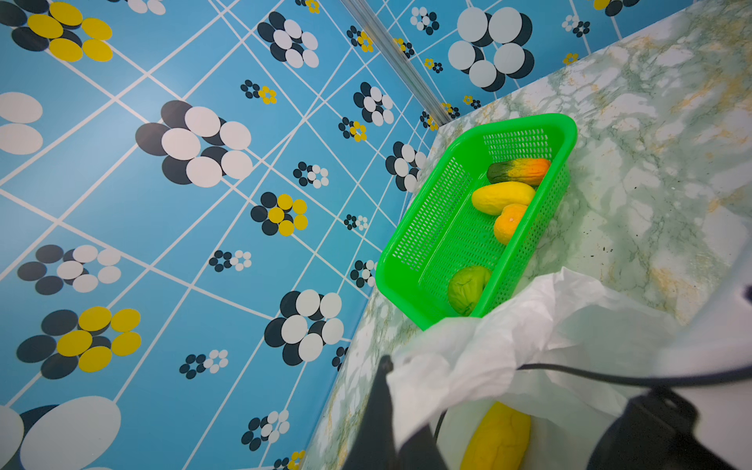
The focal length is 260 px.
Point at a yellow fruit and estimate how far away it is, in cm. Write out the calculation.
Position in the image: (494, 196)
Opposite edges: (474, 206), (531, 187)
Apparent size = √((531 − 474)² + (206 − 187)²) = 60 px
True size ≈ 10.3 cm
Depth = focal length × true size / apparent size = 260 × 10.3 / 60 = 44.6 cm
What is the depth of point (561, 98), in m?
0.556
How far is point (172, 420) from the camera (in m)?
0.438
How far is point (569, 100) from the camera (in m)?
0.538
